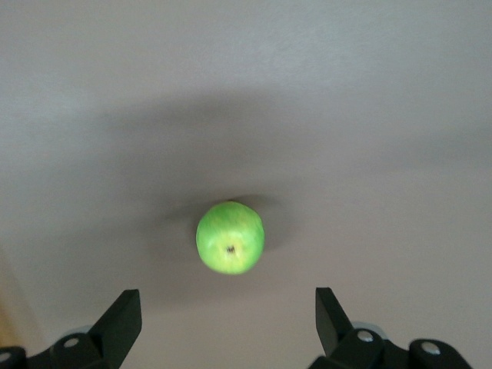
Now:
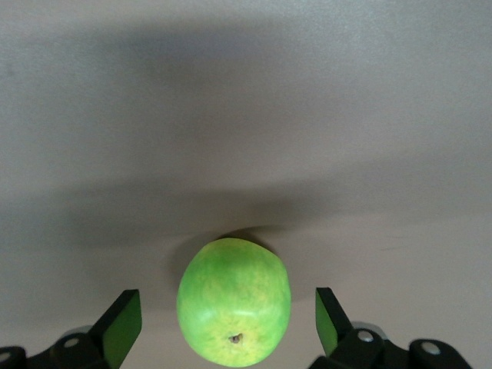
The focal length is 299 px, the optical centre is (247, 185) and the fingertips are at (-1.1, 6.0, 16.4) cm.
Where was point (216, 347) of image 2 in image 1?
[219, 255]
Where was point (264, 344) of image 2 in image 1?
[247, 252]
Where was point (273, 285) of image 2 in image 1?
[251, 220]
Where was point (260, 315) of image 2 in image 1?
[243, 234]
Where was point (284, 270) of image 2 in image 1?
[259, 218]
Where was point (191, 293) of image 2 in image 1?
[204, 226]
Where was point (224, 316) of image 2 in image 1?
[223, 235]
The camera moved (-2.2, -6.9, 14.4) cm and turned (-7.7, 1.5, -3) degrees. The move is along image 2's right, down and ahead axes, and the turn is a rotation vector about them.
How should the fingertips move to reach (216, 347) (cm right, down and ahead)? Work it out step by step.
In image 1: (219, 255)
Lens distortion: small
Corrected for the turn = (219, 255) rotated by (7.7, -1.5, 3) degrees = (209, 212)
Disparity in y = 212 - 347 = -135 px
Pixels from centre = 212 - 185 = 27 px
Depth = (focal length * move down - pixels from centre * move ahead) / disparity = (299 * (-6.9) - 27 * 14.4) / (-135) = (-2063.1 - 388.8) / (-135) = -2451.9 / (-135) = 18.2 cm
Right of the camera = (x - centre x) * depth / focal length = (216 - 247) * 18.2 / 299 = -1.9 cm
Down from the camera = (y - centre y) * depth / focal length = (347 - 185) * 18.2 / 299 = 9.9 cm
From the fingertips = (right, down, depth) - fingertips = (-1.9, 9.9, 18.2) - (-1.1, 6.0, 16.4) = (-0.8, 3.9, 1.8) cm
Between the fingers? no
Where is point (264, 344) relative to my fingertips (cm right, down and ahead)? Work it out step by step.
In image 1: (247, 252)
Lens distortion: small
Corrected for the turn = (247, 252) rotated by (7.7, -1.5, 3) degrees = (237, 211)
Disparity in y = 211 - 344 = -133 px
Pixels from centre = 211 - 185 = 26 px
Depth = (focal length * move down - pixels from centre * move ahead) / disparity = (299 * (-6.9) - 26 * 14.4) / (-133) = (-2063.1 - 374.4) / (-133) = -2437.5 / (-133) = 18.3 cm
Right of the camera = (x - centre x) * depth / focal length = (264 - 247) * 18.3 / 299 = 1.0 cm
Down from the camera = (y - centre y) * depth / focal length = (344 - 185) * 18.3 / 299 = 9.7 cm
From the fingertips = (right, down, depth) - fingertips = (1.0, 9.7, 18.3) - (-1.1, 6.0, 16.4) = (2.1, 3.7, 1.9) cm
Between the fingers? no
